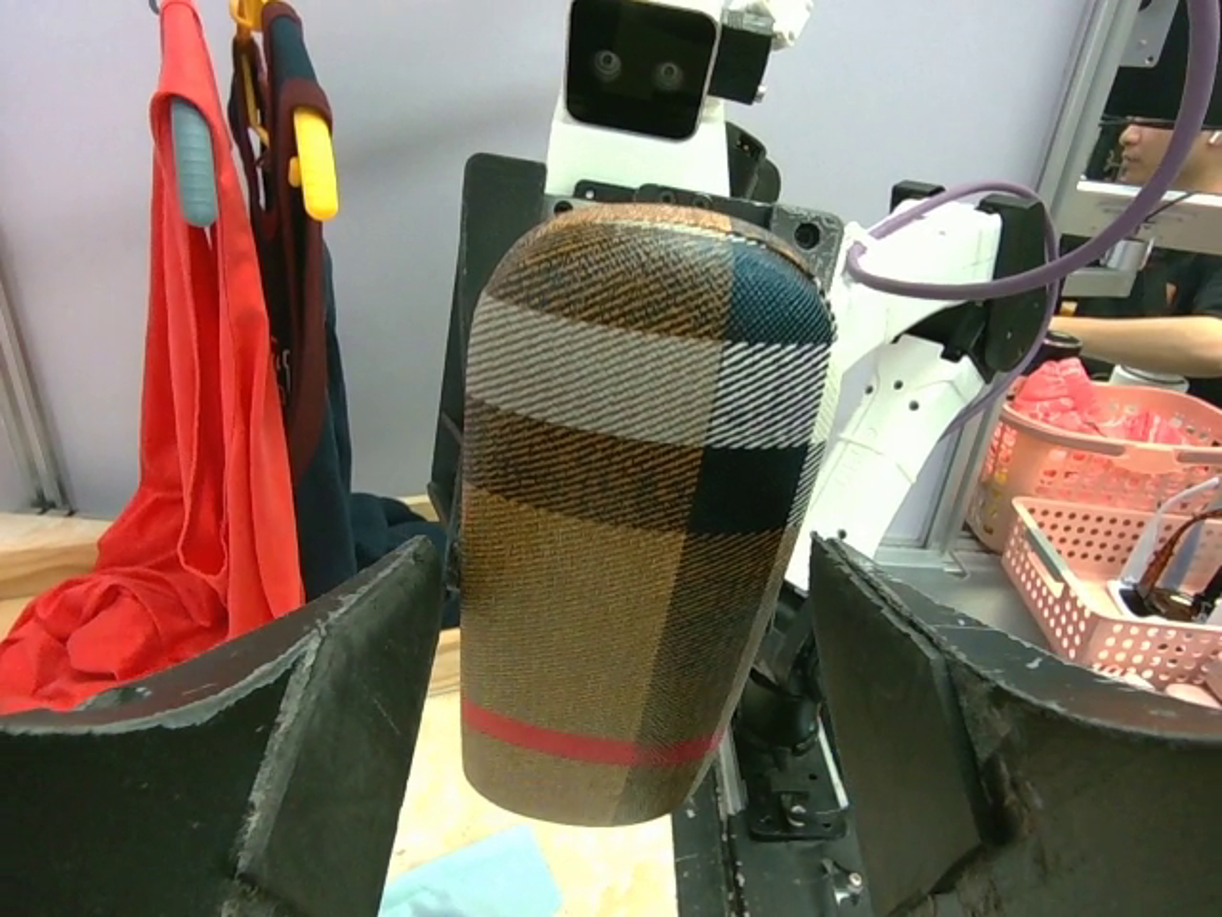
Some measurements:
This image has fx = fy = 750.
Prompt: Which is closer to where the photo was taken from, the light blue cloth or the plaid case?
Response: the plaid case

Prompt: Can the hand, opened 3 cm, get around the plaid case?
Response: no

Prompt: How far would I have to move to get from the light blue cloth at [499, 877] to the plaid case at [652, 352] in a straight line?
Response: 46.2 cm

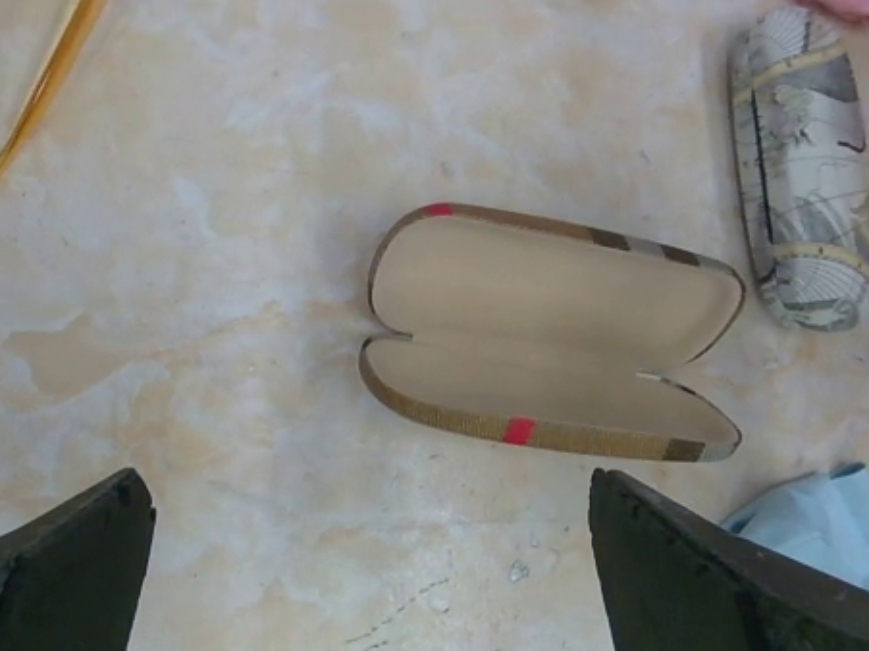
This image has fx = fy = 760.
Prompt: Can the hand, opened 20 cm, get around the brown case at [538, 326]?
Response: yes

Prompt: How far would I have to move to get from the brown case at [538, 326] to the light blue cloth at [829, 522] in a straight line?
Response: 18.1 cm

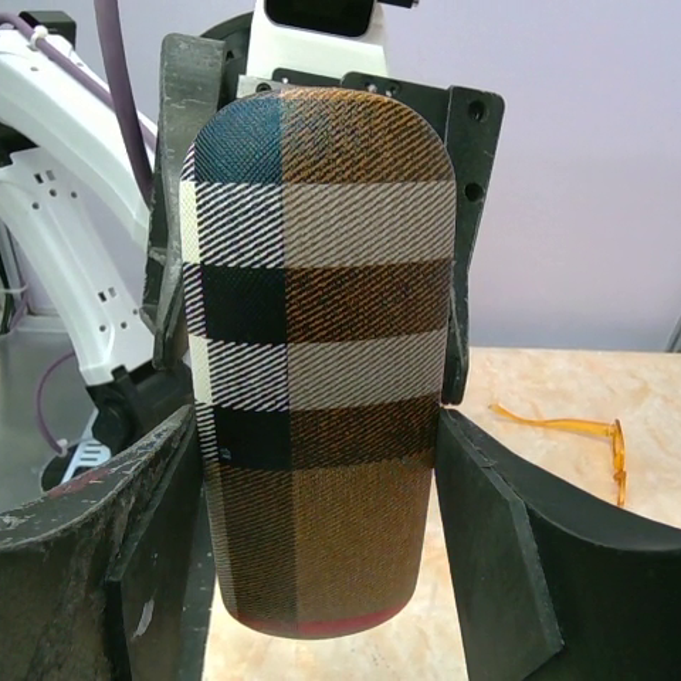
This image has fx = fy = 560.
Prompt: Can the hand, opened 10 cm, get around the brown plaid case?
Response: yes

